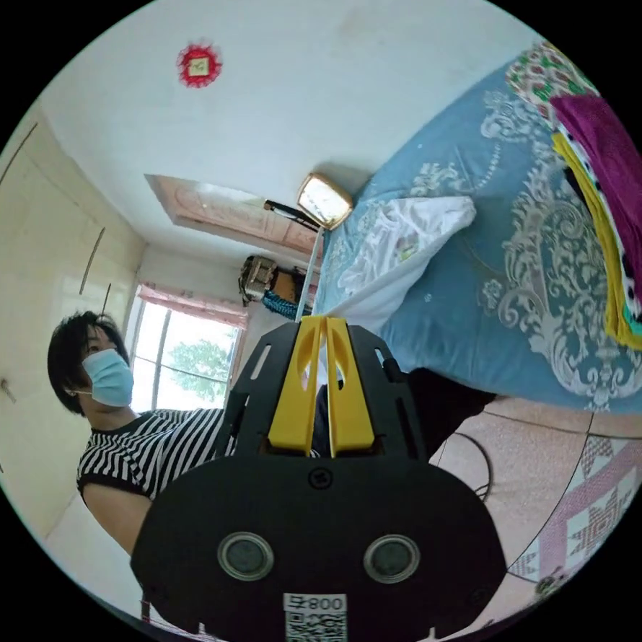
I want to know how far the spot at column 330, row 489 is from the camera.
41 mm or so.
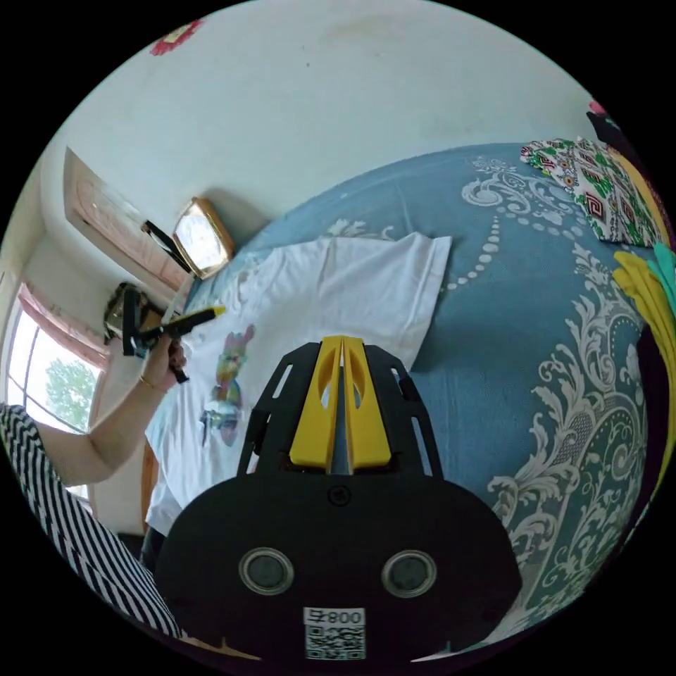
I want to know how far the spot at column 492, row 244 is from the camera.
189 mm or so.
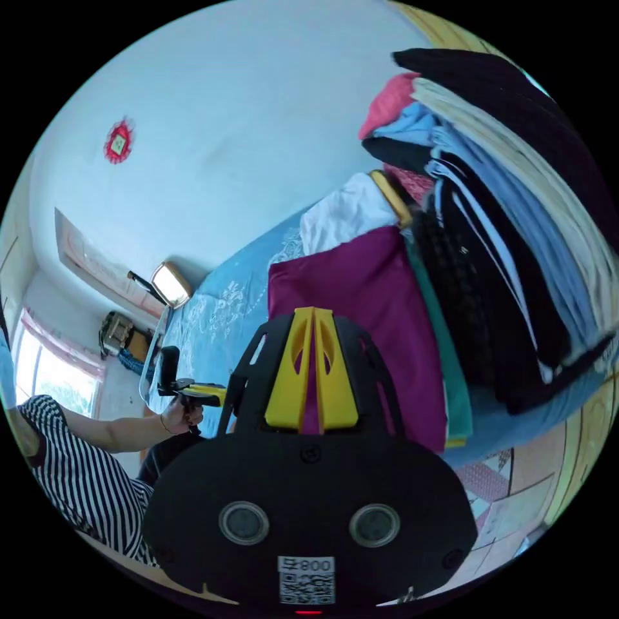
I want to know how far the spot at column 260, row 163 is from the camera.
638 mm or so.
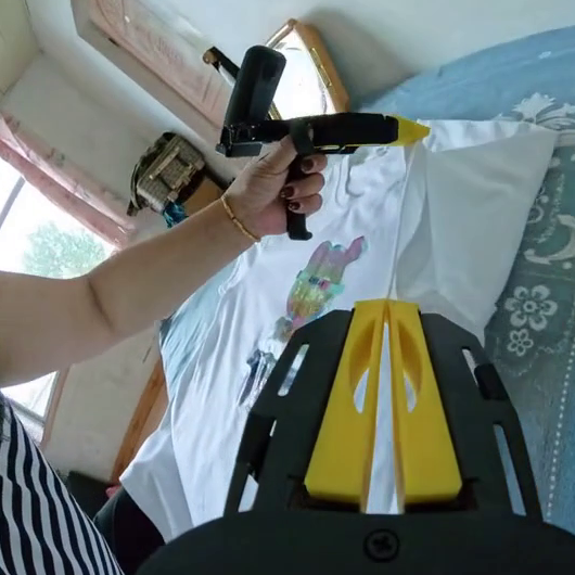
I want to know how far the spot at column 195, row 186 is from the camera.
2434 mm or so.
